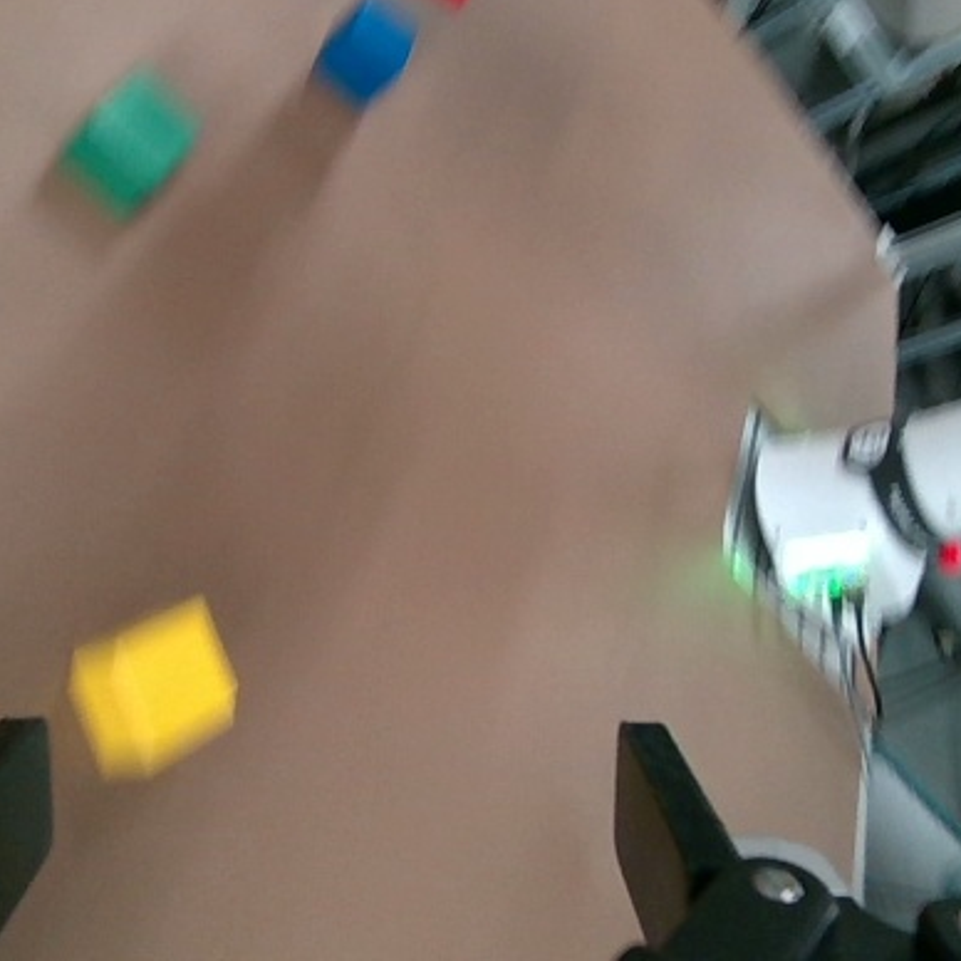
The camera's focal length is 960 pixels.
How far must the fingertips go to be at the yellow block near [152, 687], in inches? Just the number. 11.8
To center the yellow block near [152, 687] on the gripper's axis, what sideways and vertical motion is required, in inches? left by 4.0 and down by 4.0
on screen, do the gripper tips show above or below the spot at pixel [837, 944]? above
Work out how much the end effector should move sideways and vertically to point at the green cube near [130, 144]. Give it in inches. left by 5.3 and up by 6.2
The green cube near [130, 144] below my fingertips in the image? no
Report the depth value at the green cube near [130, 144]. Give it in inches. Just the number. 20.4
